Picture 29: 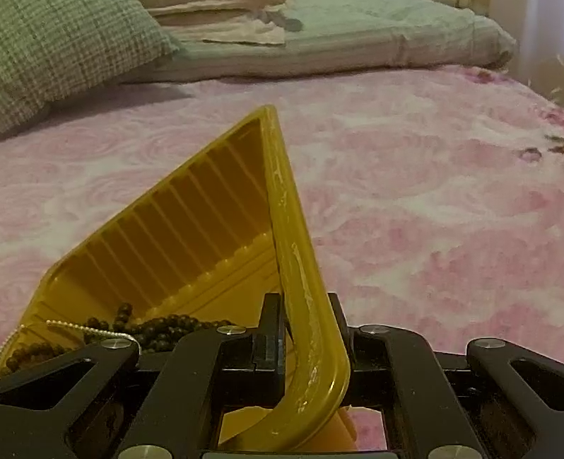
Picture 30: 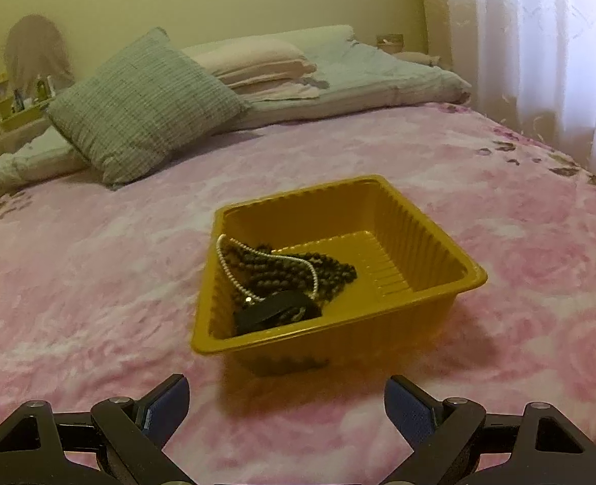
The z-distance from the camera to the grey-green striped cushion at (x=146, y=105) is 79.9 cm.
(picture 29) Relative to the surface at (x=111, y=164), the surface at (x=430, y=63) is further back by 35.6 cm.
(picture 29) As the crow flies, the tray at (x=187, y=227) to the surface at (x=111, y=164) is 33.1 cm.
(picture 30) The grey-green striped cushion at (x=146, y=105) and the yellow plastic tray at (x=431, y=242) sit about 74.5 cm from each other.
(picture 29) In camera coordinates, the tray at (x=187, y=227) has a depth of 33.1 cm.
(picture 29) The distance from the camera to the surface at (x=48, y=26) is 69.1 cm.
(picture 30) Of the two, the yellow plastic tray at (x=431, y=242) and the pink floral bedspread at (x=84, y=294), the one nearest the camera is the yellow plastic tray.
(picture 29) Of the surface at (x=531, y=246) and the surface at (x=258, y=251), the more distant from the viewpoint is the surface at (x=531, y=246).
